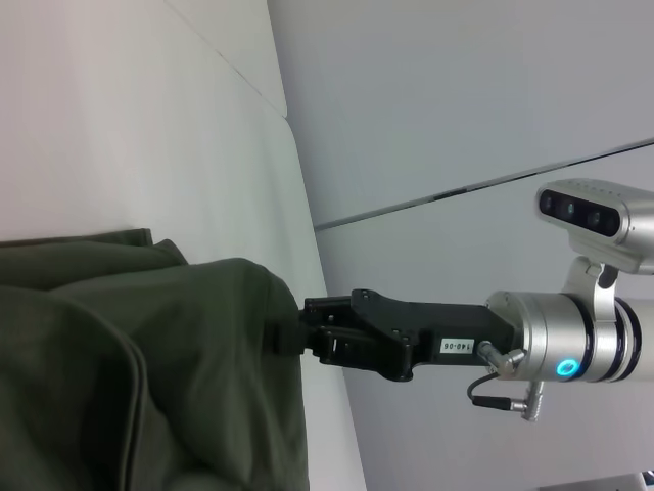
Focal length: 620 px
> Find the depth of the spot at pixel (617, 452). Tell me briefly.
Looks like 725 mm.
> The spot at pixel (589, 306): less than 220 mm from camera? Return a boolean.
false
> how far between the spot at pixel (465, 343) and the spot at pixel (83, 182)
Tell me briefly.
About 252 mm.
